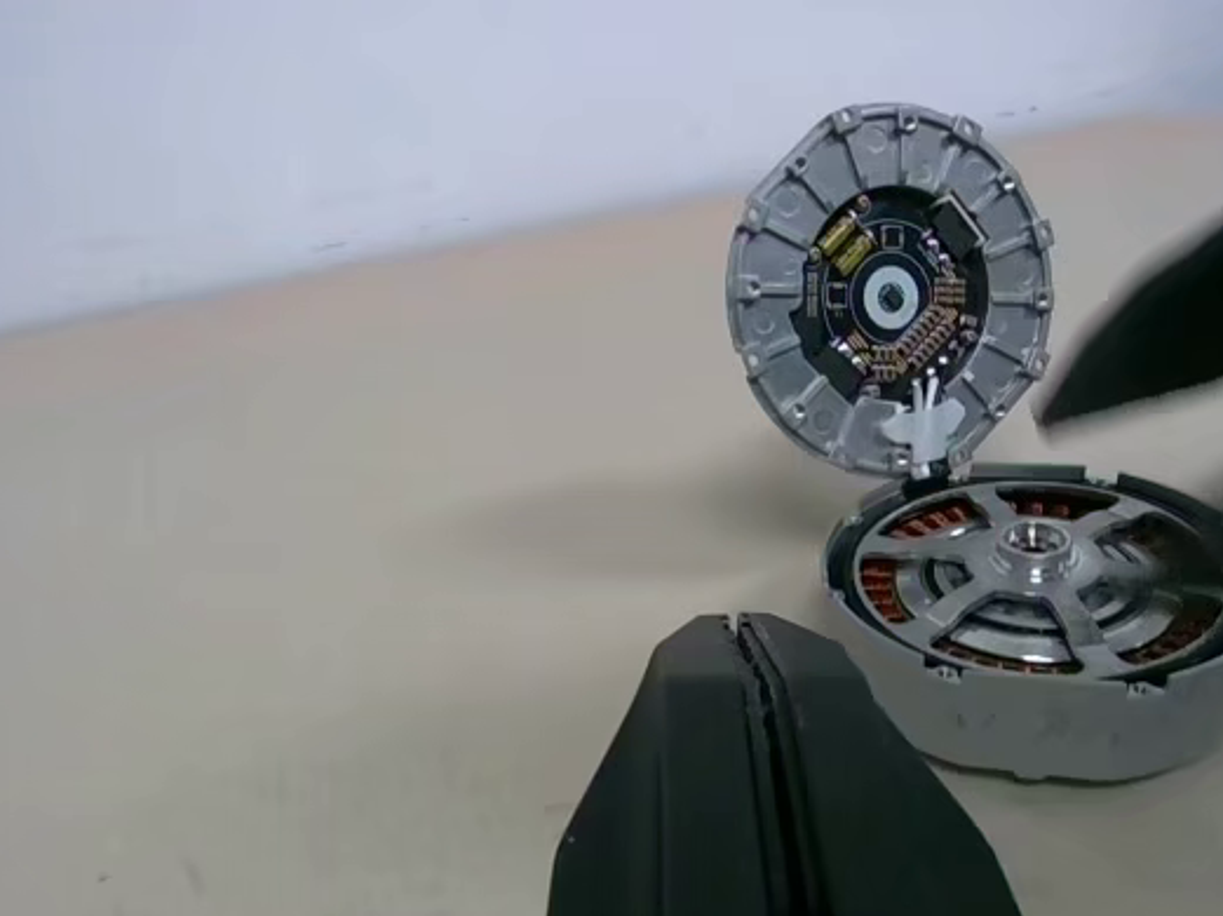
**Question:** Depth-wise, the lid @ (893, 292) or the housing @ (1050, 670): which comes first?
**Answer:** The housing.

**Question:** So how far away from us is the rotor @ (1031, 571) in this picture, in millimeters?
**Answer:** Approximately 210 millimeters.

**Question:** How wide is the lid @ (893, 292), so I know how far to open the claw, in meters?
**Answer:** Approximately 0.088 meters.

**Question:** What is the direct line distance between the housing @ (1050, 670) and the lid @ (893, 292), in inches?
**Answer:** Approximately 4.2 inches.

